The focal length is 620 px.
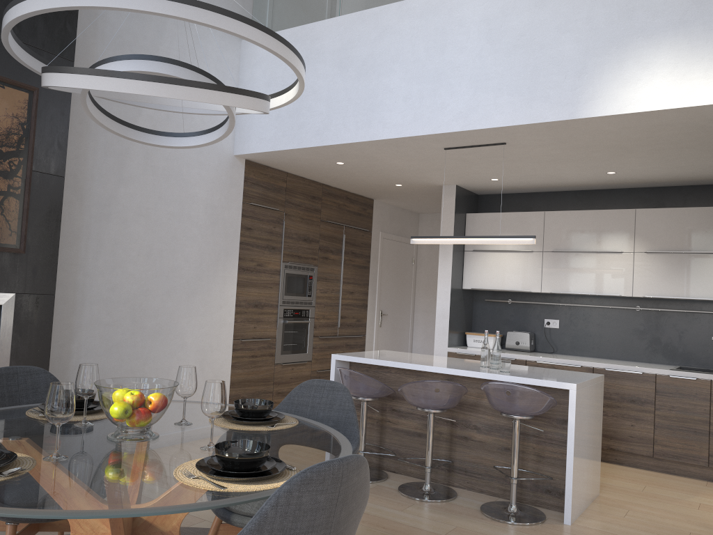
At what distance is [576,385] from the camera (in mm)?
3780

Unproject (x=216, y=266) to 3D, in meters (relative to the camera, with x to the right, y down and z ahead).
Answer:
(-1.22, -0.01, 5.38)

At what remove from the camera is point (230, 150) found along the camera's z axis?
548 centimetres

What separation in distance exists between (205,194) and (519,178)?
2883 mm

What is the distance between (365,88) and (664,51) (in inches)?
82.5

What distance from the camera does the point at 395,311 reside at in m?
8.01

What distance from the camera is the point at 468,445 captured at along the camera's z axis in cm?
433

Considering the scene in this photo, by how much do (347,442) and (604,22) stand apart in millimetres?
3112

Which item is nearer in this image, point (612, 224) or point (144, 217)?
point (144, 217)

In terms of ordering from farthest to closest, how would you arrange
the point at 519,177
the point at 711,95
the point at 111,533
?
1. the point at 519,177
2. the point at 711,95
3. the point at 111,533

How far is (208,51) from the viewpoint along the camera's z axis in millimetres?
5246

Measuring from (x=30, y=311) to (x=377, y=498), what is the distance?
245 cm

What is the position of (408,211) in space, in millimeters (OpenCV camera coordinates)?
(694, -750, 8257)

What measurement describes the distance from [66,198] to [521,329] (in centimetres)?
444

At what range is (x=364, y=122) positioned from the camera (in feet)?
15.6

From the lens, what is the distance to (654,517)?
3.97m

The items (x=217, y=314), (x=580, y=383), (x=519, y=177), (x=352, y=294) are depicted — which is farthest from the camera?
(x=352, y=294)

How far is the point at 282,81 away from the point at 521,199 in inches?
111

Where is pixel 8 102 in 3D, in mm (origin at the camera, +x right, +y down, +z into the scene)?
(-1999, -945, 3542)

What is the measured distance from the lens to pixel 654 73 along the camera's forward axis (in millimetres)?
3655

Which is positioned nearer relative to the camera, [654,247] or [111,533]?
[111,533]

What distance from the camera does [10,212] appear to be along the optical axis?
3569 mm
